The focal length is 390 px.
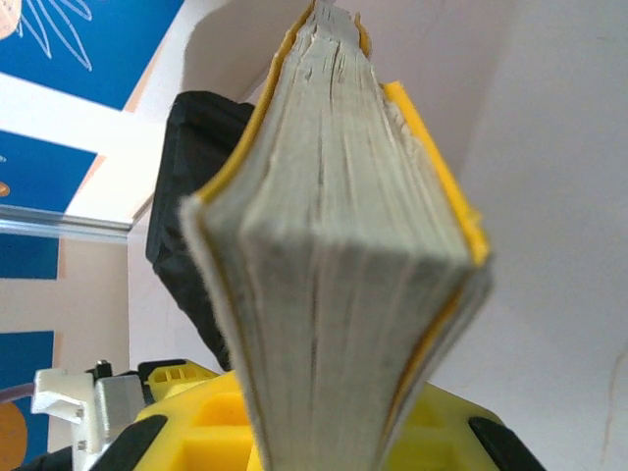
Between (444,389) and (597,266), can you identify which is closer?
(597,266)

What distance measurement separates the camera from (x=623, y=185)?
232 millimetres

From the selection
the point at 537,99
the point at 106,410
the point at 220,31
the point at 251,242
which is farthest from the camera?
the point at 220,31

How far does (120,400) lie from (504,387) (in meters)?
0.25

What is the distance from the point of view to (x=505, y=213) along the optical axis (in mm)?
281

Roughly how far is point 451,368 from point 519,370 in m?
0.05

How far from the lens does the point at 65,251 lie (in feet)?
2.79

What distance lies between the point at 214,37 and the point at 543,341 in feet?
1.70

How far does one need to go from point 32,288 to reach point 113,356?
0.21m

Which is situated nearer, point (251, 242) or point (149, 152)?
point (251, 242)

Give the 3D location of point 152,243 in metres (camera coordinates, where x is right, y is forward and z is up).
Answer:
(-0.224, 0.539, -0.012)

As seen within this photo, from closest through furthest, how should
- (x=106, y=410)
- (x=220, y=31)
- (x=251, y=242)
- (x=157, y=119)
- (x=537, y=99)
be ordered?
(x=251, y=242), (x=106, y=410), (x=537, y=99), (x=220, y=31), (x=157, y=119)

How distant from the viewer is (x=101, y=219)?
0.89 metres

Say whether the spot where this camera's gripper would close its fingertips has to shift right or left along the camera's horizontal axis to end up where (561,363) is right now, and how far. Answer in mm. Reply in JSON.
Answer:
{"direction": "right", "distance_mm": 158}

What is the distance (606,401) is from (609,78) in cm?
20.0

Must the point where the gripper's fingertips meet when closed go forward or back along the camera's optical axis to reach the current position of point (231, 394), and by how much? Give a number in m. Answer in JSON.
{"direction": "back", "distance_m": 0.023}

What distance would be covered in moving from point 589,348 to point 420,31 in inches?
11.77

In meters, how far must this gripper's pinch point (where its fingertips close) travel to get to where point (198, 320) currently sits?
0.42

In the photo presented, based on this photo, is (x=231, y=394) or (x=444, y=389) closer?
(x=231, y=394)

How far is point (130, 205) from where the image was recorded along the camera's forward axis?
0.86 m

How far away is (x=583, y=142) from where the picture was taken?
251mm

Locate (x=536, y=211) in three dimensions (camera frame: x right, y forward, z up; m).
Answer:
(0.156, 0.266, 0.017)

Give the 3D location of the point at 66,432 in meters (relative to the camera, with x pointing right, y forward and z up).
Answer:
(-0.462, 0.718, -0.370)

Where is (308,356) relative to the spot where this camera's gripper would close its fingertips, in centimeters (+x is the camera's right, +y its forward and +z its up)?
(-0.2, -4.5, 1.8)

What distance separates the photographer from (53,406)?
0.23 metres

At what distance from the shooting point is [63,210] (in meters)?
0.83

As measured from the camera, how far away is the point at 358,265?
1.84 inches
